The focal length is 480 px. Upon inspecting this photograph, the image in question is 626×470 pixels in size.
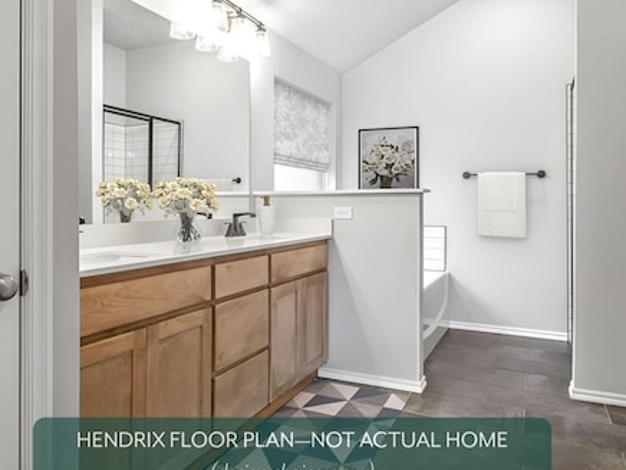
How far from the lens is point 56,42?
114 cm

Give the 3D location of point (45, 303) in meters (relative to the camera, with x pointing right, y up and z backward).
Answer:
(-0.63, -0.16, -1.14)

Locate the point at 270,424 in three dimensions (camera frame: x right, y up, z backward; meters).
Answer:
(-0.21, -0.92, -2.39)

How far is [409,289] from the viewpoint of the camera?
9.39 feet

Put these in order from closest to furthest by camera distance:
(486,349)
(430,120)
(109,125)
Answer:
(109,125) → (486,349) → (430,120)

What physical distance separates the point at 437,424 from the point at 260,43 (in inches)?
99.3

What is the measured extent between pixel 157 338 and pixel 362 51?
11.6ft

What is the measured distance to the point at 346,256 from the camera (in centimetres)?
300

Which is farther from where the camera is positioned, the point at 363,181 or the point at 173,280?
the point at 363,181

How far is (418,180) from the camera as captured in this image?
14.5 feet

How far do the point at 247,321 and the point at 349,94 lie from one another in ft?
10.1

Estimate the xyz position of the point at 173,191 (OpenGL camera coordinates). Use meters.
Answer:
(-0.65, 0.20, -2.23)

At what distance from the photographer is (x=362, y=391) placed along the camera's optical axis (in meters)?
2.84

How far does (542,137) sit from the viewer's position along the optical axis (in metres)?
3.94

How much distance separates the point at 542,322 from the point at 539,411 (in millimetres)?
1606

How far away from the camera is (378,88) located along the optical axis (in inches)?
178

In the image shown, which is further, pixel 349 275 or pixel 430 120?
pixel 430 120

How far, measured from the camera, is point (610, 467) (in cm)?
205

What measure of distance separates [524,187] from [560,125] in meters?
0.56

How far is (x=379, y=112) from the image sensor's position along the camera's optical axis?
4.54 metres

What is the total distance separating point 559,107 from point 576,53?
126cm

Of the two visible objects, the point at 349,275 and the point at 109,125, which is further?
the point at 349,275

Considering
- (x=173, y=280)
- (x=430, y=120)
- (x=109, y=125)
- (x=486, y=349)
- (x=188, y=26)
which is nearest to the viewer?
(x=173, y=280)
